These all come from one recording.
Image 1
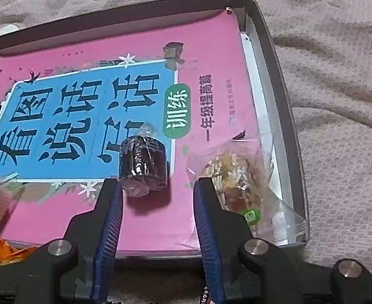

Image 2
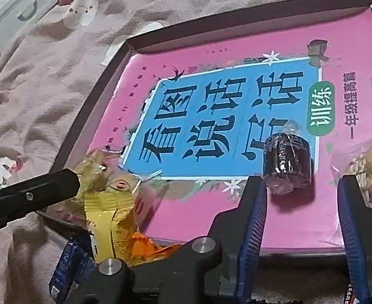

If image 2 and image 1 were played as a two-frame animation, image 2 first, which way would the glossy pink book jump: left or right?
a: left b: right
a: left
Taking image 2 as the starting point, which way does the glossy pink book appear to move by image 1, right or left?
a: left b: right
a: left
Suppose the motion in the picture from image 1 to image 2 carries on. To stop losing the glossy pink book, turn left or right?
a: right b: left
a: right
